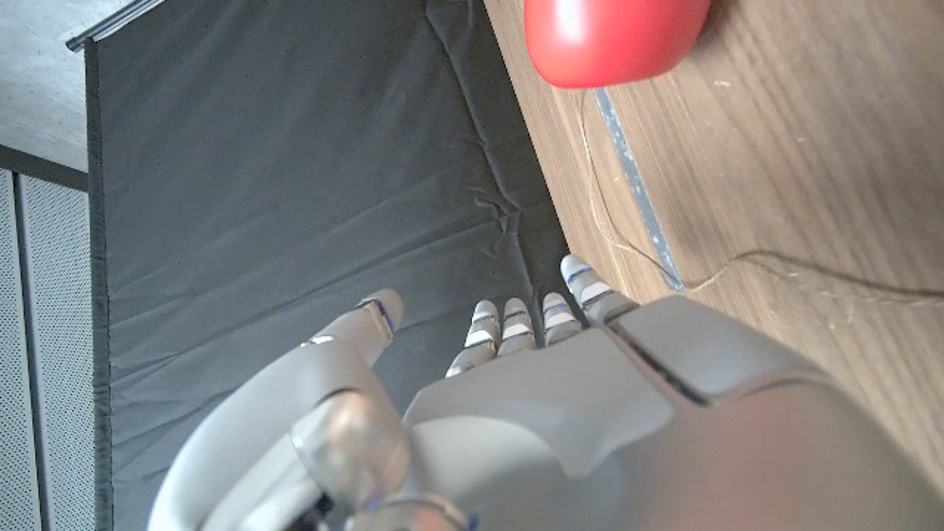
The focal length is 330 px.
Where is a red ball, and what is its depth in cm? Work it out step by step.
Location: (601, 42)
Endpoints: (527, 43), (693, 43)
Apparent size = 693 - 527 = 166 px
Real size ≈ 6.6 cm
Depth = focal length · real size / apparent size = 330 · 6.6 / 166 = 13.1 cm
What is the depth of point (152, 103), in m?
0.70
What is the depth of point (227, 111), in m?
0.66
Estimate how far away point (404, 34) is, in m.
0.61
